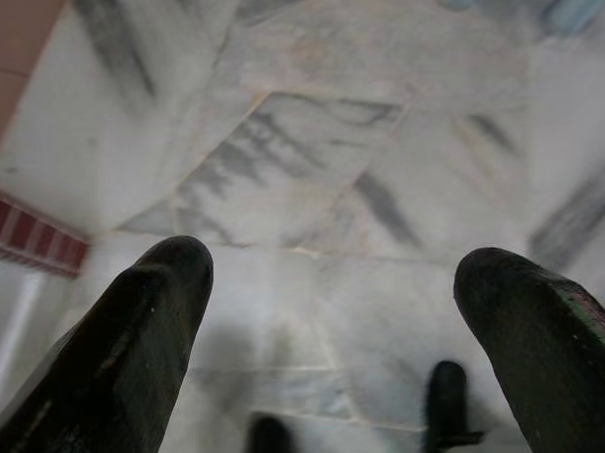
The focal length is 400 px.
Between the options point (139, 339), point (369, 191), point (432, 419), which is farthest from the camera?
point (369, 191)

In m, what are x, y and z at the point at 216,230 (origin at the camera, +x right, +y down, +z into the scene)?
(-0.147, 0.007, 0.695)

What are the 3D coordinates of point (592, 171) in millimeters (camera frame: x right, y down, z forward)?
(603, -114, 815)

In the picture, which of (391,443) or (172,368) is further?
(391,443)

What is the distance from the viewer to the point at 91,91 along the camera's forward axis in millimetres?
810

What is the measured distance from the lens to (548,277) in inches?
2.95

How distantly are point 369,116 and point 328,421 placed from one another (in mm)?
561

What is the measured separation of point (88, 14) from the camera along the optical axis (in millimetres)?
845

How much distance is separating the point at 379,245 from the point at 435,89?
36.6cm

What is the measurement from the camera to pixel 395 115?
2.629 feet

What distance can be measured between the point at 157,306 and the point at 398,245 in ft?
2.213

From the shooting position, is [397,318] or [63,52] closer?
[397,318]

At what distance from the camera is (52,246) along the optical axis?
0.561 meters

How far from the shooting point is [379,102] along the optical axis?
2.646 feet

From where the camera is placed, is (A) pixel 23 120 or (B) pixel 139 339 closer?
(B) pixel 139 339

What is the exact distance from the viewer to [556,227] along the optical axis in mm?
767

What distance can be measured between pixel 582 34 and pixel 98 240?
3.586ft

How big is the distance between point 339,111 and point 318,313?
397 millimetres

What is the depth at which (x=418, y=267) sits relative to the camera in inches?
27.80

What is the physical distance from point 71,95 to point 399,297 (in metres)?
0.756

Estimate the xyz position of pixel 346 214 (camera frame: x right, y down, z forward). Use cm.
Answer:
(8.1, -2.1, 72.1)

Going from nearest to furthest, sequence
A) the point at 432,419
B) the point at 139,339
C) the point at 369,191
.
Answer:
the point at 139,339, the point at 432,419, the point at 369,191

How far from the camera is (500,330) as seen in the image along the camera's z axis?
83mm
